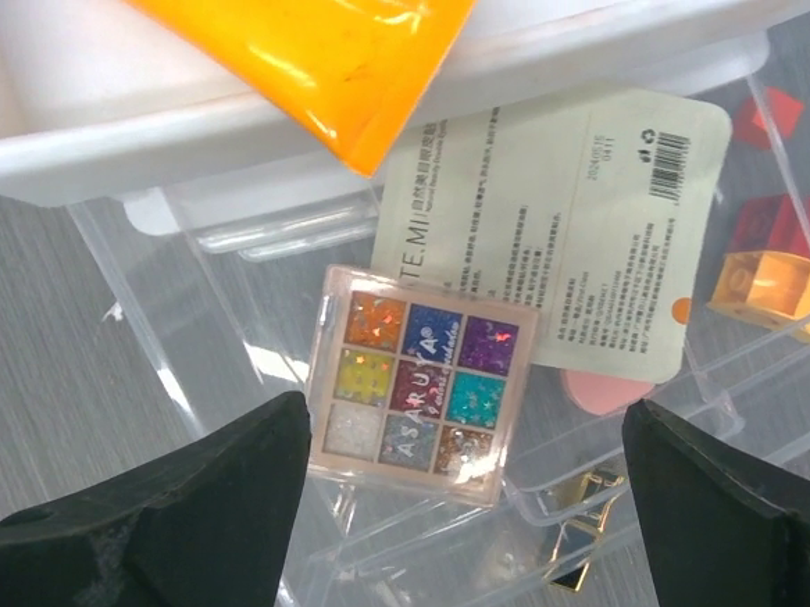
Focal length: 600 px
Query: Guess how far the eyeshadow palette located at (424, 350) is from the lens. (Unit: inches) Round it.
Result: Approximately 8 inches.
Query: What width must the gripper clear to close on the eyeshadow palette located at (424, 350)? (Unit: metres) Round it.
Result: Approximately 0.07 metres.
